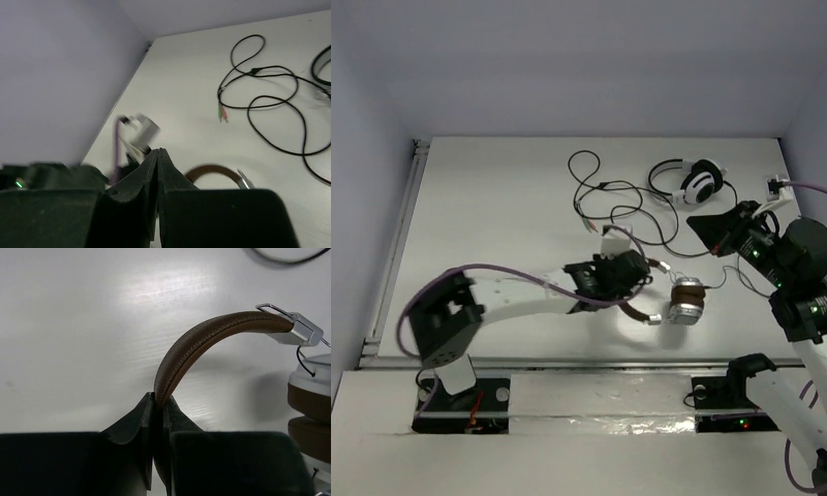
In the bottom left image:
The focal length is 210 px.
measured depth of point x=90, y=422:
22.5 cm.
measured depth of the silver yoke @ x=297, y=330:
13.0 cm.
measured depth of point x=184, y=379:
24.0 cm.
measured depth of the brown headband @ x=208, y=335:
11.5 cm.
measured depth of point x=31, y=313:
20.8 cm.
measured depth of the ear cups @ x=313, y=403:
15.2 cm.
